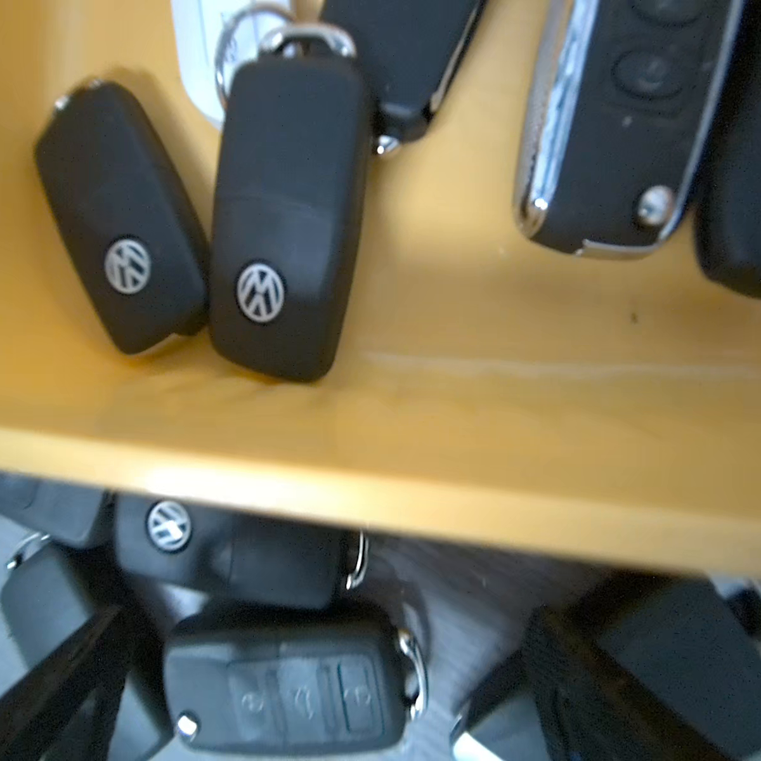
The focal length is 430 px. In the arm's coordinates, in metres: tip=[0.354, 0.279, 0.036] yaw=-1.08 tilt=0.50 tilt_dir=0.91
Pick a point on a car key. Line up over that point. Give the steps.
Car key: pixel (295, 685)
Going straight down, the gripper lands at: (350, 607)
Error right in the picture ≈ -0.013 m
Error up in the picture ≈ -0.017 m
Picture right, in the arm's axes = (cos(yaw), sin(yaw)) = (cos(-1.08), sin(-1.08)) = (0.471, -0.882)
Picture up, in the arm's axes = (-sin(yaw), cos(yaw)) = (0.882, 0.471)
Move = error right × picture right + error up × picture up = -0.013 × (0.471, -0.882) + (-0.017) × (0.882, 0.471) = (-0.021, 0.003) m
Goal = tip + move = (0.354, 0.279) + (-0.021, 0.003) = (0.333, 0.282) m
Length of the move = √((-0.021)² + 0.003²) = 0.021 m
Already lined up (within 0.02 m)? 0.021 ≥ 0.02, so no
